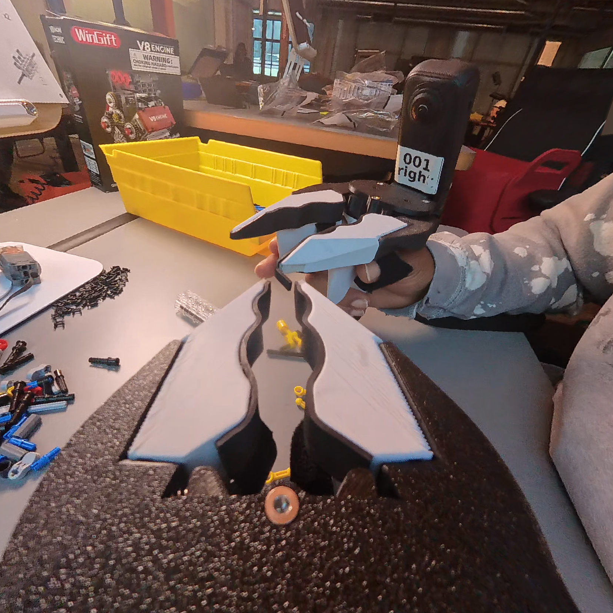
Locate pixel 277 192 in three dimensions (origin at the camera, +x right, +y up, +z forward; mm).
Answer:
(-57, 212, 561)

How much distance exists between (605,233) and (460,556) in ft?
1.30

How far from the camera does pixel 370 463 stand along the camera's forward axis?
0.208 feet

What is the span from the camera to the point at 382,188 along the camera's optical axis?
0.827 feet

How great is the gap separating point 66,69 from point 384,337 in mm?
645

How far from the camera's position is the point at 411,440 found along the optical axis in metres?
0.07

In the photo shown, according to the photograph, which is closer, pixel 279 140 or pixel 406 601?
pixel 406 601

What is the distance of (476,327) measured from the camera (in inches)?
14.16

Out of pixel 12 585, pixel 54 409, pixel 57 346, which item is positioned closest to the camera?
pixel 12 585

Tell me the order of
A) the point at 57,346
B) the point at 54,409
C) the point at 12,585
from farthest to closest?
the point at 57,346, the point at 54,409, the point at 12,585

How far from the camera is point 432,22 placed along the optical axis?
204.95 inches

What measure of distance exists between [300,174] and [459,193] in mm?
668

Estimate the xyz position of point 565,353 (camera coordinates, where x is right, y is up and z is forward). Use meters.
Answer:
(0.323, -0.060, 0.398)

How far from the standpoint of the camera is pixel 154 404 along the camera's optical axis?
0.07 m

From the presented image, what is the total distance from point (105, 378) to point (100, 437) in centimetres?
20.8

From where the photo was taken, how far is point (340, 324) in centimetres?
10.6

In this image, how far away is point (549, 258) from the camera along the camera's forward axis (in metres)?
0.34

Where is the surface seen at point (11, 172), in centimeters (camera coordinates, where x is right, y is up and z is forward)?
(-169.2, 76.5, 161.6)

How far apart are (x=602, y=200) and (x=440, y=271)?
183mm

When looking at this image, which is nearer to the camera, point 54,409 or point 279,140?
point 54,409

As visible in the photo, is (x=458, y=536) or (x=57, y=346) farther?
(x=57, y=346)

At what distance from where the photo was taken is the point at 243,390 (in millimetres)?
77

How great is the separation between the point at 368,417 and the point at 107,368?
0.25 metres
